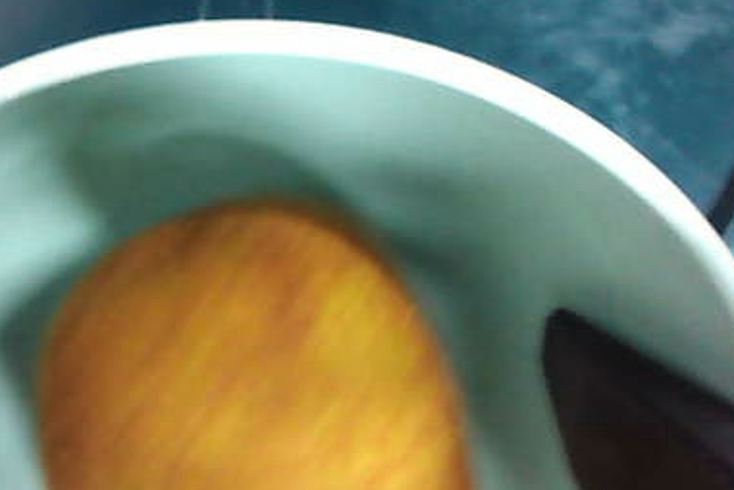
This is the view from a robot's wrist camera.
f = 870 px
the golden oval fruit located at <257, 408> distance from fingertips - 0.6 inches
